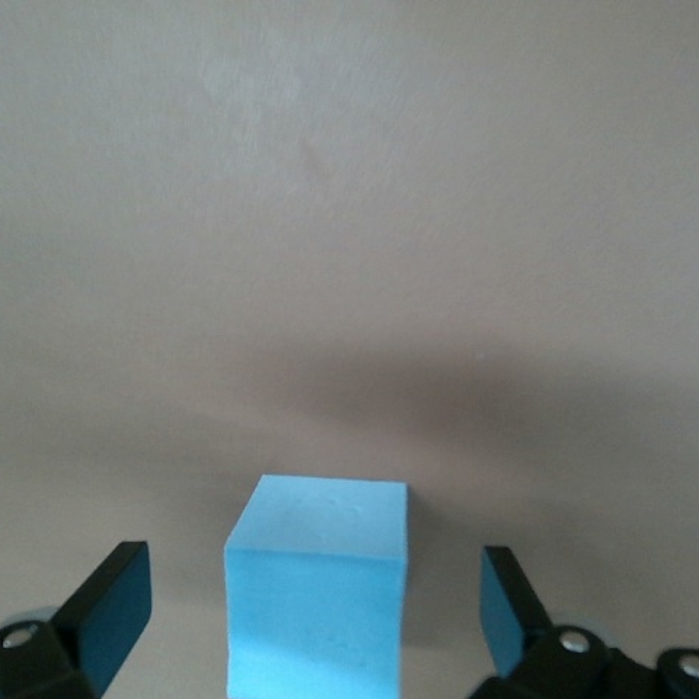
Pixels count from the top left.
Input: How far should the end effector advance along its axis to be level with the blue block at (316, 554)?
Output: 0.6 in
